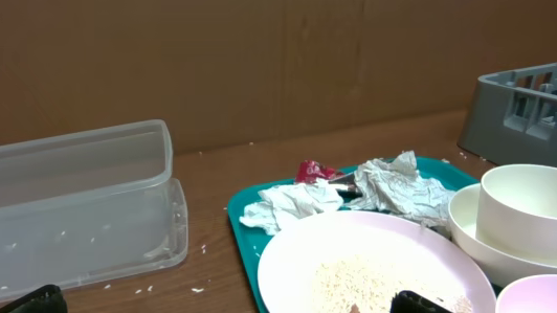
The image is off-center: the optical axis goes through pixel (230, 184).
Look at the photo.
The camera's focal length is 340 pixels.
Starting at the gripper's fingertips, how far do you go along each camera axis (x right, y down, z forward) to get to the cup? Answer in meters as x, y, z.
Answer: [0.265, -0.036, 0.200]
